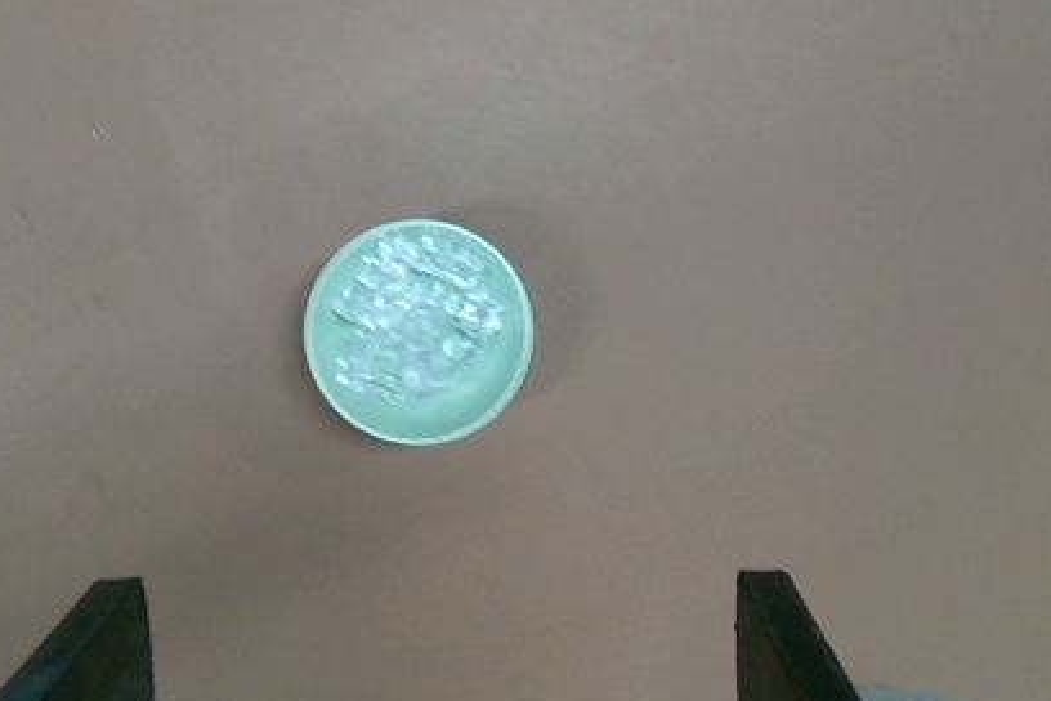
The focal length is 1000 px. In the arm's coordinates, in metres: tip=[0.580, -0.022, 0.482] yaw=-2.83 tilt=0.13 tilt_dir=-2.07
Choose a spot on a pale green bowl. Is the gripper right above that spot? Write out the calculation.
Pale green bowl: at (323, 354)
Where the gripper would land: (416, 308)
Gap right in the picture ≈ -0.056 m
Gap up in the picture ≈ -0.025 m
Picture right, in the arm's axes = (cos(yaw), sin(yaw)) = (cos(-2.83), sin(-2.83)) = (-0.952, -0.307)
Picture up, in the arm's axes = (-sin(yaw), cos(yaw)) = (0.307, -0.952)
Move = gap right × picture right + gap up × picture up = -0.056 × (-0.952, -0.307) + (-0.025) × (0.307, -0.952) = (0.046, 0.041) m
New position = tip + move = (0.580, -0.022) + (0.046, 0.041) = (0.626, 0.019) m
Distance to move = √(0.046² + 0.041²) = 0.062 m
Lined up (within 0.02 m)? 0.062 ≥ 0.02, so no
